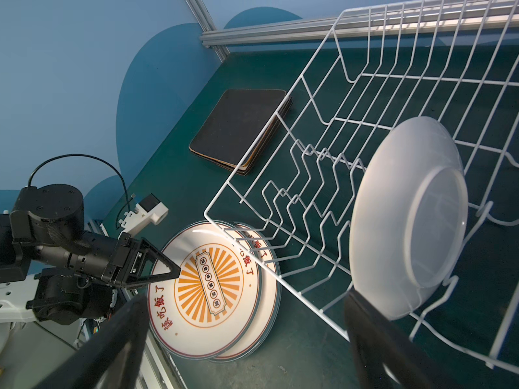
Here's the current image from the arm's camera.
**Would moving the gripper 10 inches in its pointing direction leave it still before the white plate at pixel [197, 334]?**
nope

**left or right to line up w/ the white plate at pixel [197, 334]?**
left

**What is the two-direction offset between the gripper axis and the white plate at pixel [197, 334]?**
2.6 inches to the left, then 10.9 inches down

